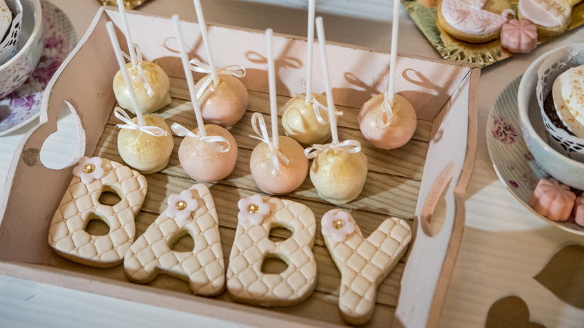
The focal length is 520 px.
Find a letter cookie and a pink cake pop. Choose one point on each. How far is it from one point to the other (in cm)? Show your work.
Letter cookie: pixel (362, 260), depth ≈ 34.8 cm
Pink cake pop: pixel (204, 139), depth ≈ 36.5 cm
Gap in the image plane ≈ 13.7 cm
Depth gap = 36.5 - 34.8 = 1.7 cm
Straight-line distance = sqrt(gap in the image plane^2 + depth gap^2) = sqrt(13.7^2 + 1.7^2) = 13.8 cm
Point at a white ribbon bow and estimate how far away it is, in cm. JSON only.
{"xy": [266, 140], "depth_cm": 36.2}
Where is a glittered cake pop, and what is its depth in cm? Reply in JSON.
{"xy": [336, 155], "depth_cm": 35.7}
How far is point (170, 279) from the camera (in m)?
0.353
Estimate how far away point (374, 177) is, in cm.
39.5
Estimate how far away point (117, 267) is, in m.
0.356
